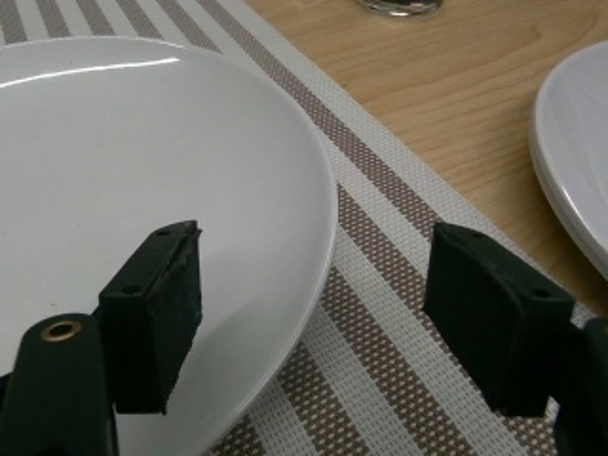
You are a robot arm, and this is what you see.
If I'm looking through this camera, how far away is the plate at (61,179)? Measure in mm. I'd estimate 148 millimeters.
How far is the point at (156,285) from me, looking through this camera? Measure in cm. 6.8 centimeters, roughly.
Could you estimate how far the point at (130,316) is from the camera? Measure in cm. Roughly 6.4 centimeters from the viewpoint.
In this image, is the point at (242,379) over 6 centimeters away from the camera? yes
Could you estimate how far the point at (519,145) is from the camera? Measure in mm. Approximately 182 millimeters.
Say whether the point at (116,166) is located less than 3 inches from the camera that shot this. no
